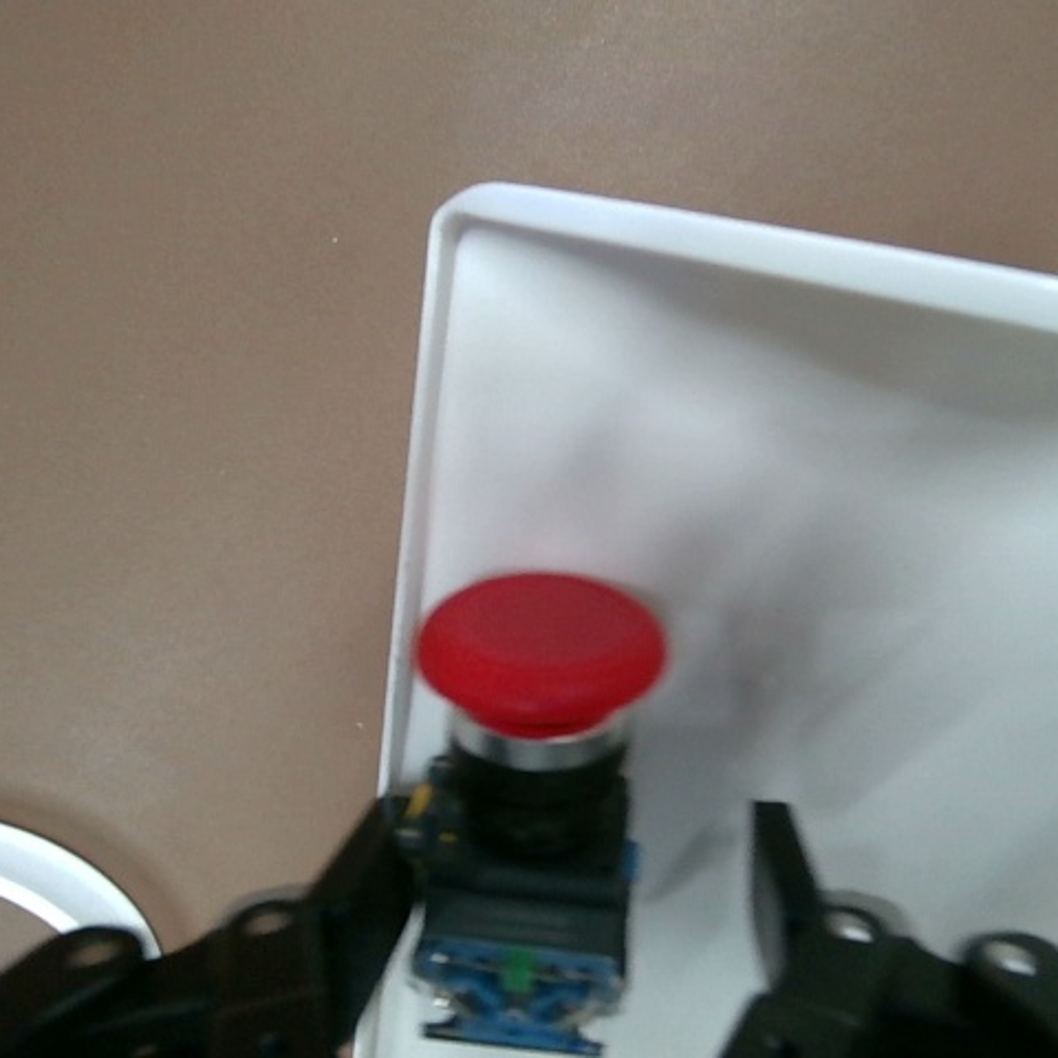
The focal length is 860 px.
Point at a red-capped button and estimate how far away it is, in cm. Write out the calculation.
Location: (534, 651)
Opposite edges: (417, 655), (664, 655)
Apparent span = 664 - 417 = 247 px
True span ≈ 3.9 cm
Distance from the camera = focal length × true span / apparent span = 860 × 3.9 / 247 = 13.6 cm
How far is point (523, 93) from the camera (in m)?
0.256
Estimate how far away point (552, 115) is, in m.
0.258
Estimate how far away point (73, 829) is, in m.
0.348
